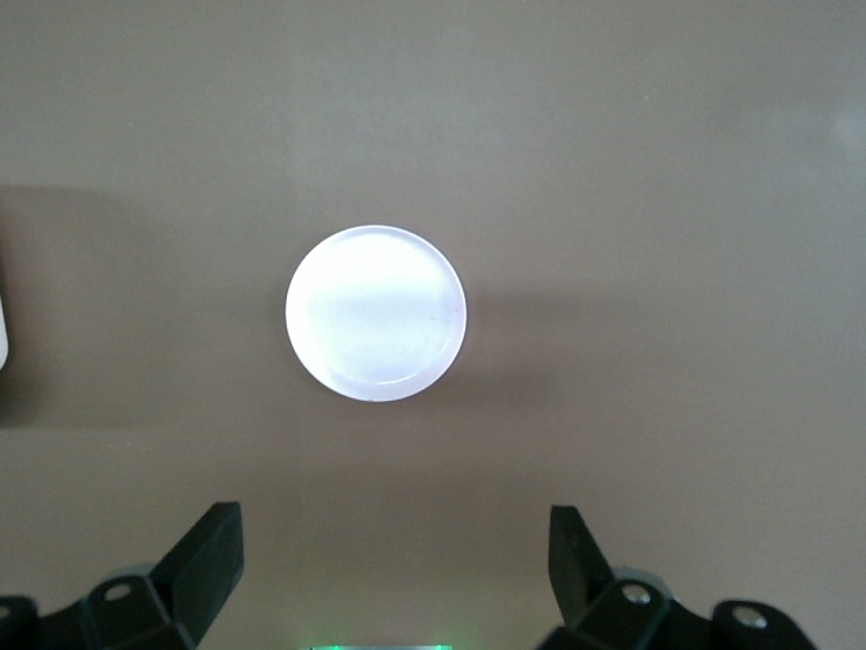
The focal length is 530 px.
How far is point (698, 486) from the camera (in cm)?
61.3
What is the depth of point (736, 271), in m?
0.556
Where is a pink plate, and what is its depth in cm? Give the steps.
Position in the image: (376, 312)
Edge pixels: (286, 313), (467, 313)
Apparent size = 467 - 286 = 181 px
Physical size ≈ 18.7 cm
Distance from the camera = focal length · physical size / apparent size = 530 · 18.7 / 181 = 54.8 cm
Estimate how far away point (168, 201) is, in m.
0.526
